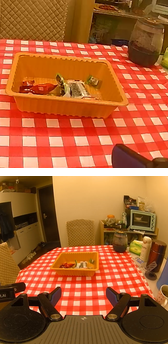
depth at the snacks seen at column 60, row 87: 24 in
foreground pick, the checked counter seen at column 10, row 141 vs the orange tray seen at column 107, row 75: The checked counter
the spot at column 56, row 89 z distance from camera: 24 in
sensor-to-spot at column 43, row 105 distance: 20 in
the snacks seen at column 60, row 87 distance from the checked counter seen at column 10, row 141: 8 in
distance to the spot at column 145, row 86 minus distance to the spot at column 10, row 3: -22 in
